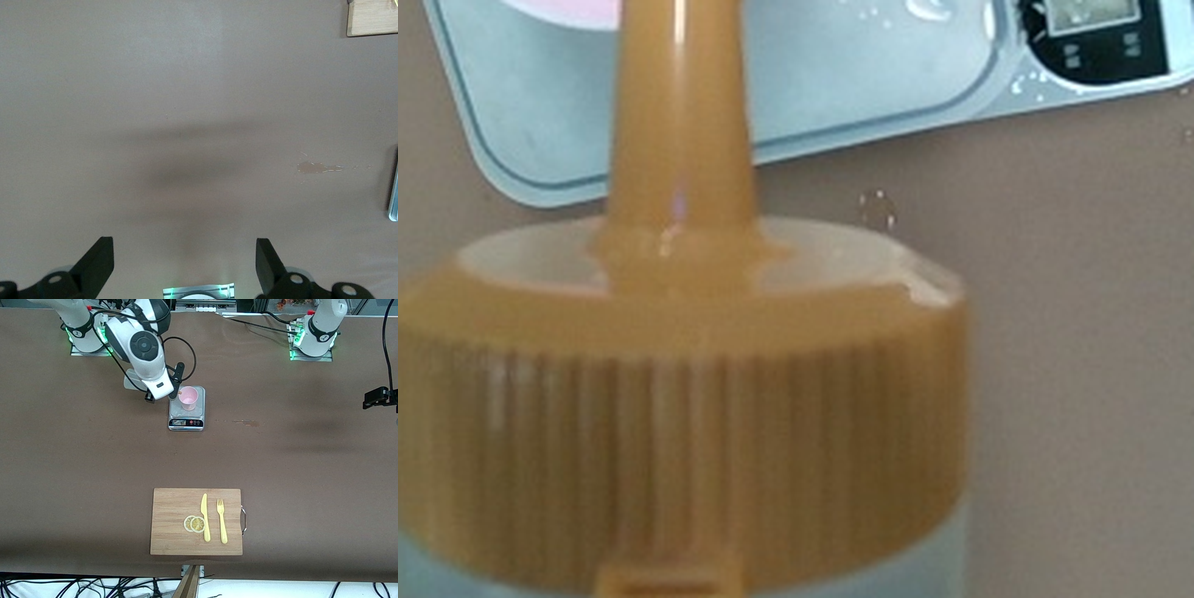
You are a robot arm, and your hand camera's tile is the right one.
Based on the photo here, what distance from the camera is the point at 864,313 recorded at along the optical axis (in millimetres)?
285

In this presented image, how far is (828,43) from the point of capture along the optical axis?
0.256 metres

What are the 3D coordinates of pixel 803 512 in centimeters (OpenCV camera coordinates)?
(0.1, 1.6, 8.3)

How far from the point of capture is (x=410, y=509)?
84 mm

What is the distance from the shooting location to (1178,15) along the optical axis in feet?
0.832

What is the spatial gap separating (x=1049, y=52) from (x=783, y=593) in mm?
209

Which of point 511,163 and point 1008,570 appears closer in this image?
point 511,163

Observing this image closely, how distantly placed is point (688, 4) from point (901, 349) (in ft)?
0.381

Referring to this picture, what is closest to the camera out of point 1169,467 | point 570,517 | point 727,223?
point 570,517

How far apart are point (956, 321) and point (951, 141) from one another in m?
0.051

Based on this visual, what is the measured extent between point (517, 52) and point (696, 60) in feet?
0.219

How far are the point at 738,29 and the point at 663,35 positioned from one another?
0.062 feet

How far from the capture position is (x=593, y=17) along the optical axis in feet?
0.589

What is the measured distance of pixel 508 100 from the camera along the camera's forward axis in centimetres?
27.8

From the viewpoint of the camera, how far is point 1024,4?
259 millimetres

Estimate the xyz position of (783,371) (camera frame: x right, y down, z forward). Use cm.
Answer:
(-0.1, 0.5, 8.4)

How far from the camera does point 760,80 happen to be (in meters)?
0.263

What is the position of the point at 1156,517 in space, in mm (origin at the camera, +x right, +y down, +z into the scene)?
(106, 64, 327)

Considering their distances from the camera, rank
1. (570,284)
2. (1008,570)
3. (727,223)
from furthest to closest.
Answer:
(1008,570), (727,223), (570,284)

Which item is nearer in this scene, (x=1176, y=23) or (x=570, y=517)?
(x=570, y=517)

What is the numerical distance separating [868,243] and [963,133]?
40 millimetres

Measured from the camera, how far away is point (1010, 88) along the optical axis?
0.267 metres
